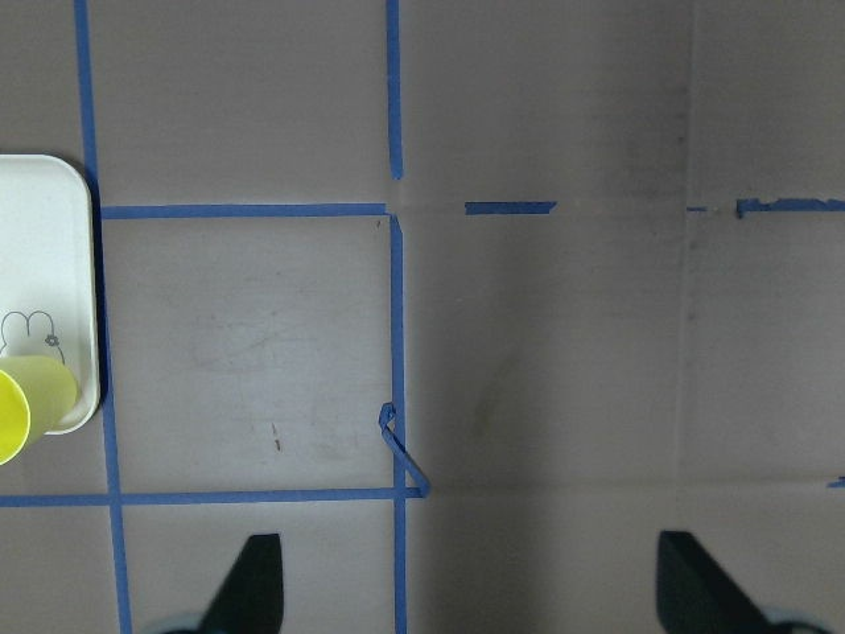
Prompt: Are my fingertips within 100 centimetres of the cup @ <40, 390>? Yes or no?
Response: Yes

